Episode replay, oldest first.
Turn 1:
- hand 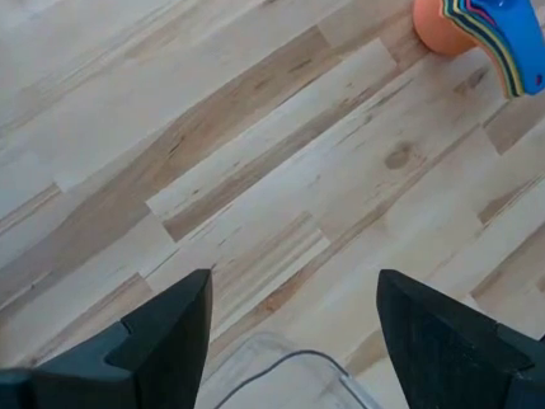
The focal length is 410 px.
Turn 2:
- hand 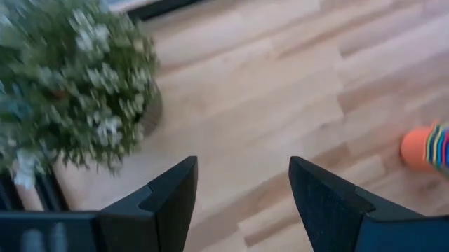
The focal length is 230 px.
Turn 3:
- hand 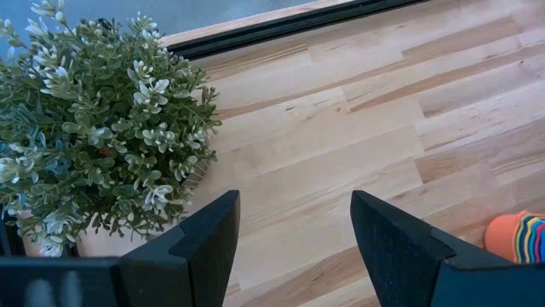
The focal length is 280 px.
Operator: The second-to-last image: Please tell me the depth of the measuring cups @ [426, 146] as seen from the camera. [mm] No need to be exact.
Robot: 357mm
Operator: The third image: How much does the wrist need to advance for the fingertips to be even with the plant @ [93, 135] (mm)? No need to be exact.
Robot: 53mm
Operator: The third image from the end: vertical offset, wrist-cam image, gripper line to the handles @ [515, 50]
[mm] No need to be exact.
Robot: up: 72mm
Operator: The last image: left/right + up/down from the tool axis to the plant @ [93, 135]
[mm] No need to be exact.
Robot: left: 112mm and up: 13mm
